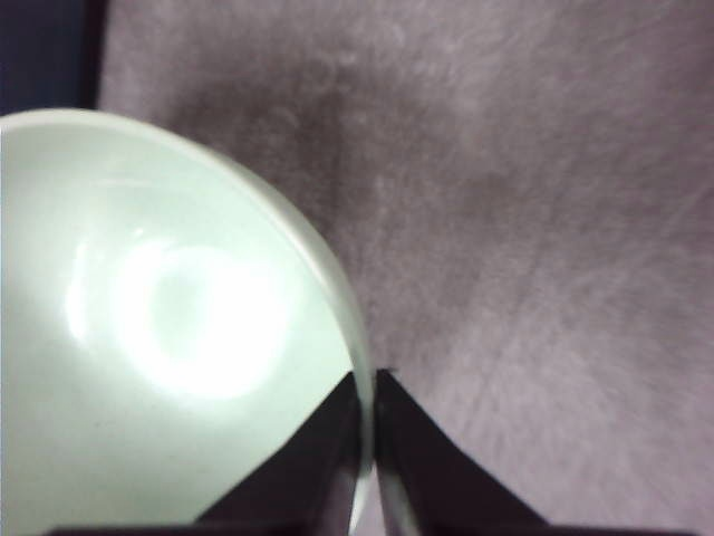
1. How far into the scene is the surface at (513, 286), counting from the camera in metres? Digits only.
0.167
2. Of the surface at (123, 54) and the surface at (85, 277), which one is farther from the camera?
surface at (123, 54)
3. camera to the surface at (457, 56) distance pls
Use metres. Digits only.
0.163
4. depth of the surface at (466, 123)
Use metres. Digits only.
0.165
